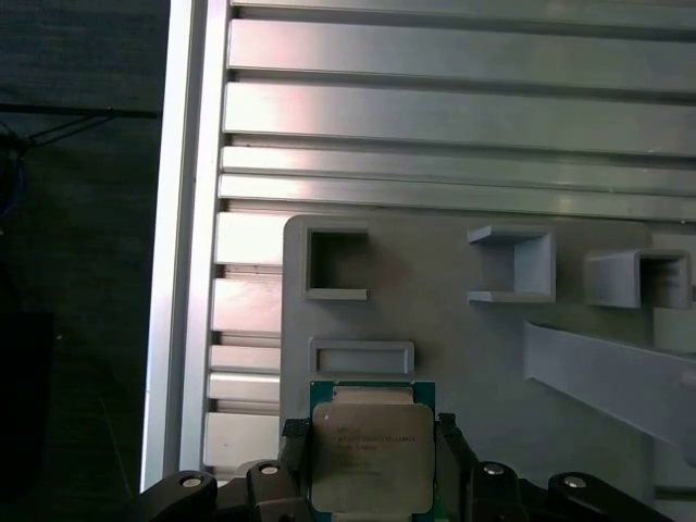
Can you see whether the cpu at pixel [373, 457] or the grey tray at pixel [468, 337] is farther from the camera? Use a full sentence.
Looking at the cpu at pixel [373, 457] and the grey tray at pixel [468, 337], the one further back is the grey tray.

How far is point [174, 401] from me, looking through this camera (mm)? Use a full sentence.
Point [174, 401] lies at roughly 257 millimetres from the camera.

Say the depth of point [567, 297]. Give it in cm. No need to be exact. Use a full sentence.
Point [567, 297] is at a depth of 25 centimetres.

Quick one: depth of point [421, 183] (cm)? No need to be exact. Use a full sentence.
Seen from the camera, point [421, 183] lies at a depth of 26 centimetres.

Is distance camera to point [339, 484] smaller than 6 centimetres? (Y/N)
N

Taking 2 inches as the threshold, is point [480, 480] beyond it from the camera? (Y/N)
Y

